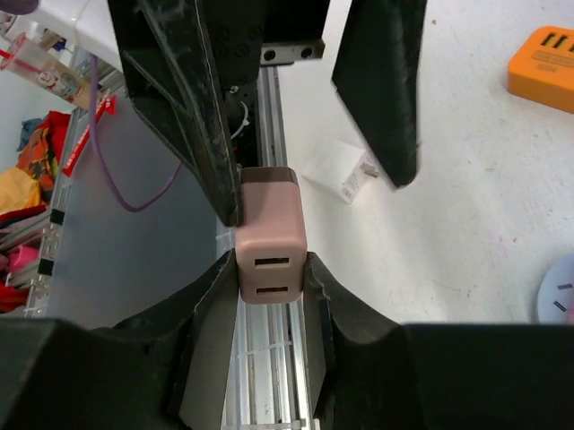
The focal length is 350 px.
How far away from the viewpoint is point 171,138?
140mm

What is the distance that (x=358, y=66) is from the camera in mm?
156

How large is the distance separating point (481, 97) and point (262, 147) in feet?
0.857

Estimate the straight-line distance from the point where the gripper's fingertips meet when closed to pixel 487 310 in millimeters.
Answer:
215

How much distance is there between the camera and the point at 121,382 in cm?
4.5

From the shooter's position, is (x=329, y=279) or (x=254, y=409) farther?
(x=254, y=409)

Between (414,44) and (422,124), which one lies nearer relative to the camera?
(414,44)

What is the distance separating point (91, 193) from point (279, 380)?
0.566m

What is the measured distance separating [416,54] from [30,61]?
87.9 centimetres

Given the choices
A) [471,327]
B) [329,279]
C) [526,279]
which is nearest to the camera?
[471,327]

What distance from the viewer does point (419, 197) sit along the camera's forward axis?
13.25 inches

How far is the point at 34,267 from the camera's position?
68.8 centimetres

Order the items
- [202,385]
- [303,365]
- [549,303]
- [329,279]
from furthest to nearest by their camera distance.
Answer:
[303,365] > [549,303] > [329,279] > [202,385]

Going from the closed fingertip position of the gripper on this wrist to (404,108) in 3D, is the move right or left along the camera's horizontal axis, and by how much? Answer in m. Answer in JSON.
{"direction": "right", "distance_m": 0.052}

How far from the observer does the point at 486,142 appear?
32.0cm

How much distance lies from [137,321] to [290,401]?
30.6 centimetres

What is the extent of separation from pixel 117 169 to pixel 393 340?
73.3 centimetres

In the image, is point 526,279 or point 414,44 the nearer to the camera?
point 414,44

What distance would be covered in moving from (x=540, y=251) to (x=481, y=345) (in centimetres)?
29.7

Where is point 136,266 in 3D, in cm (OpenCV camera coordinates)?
(-23.2, 7.1, 54.0)

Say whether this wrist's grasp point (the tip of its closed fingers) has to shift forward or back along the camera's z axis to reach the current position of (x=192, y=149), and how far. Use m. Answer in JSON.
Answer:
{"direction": "back", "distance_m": 0.020}

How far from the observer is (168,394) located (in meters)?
0.060

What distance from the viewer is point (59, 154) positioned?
1.103m

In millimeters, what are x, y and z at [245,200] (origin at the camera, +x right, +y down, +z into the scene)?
(-16, -8, 135)

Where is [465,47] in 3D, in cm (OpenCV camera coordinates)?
(18.6, -18.2, 36.5)

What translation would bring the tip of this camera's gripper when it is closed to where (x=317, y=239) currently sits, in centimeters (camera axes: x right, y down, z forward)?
(3.9, 0.4, 23.3)

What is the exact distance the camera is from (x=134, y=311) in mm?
507
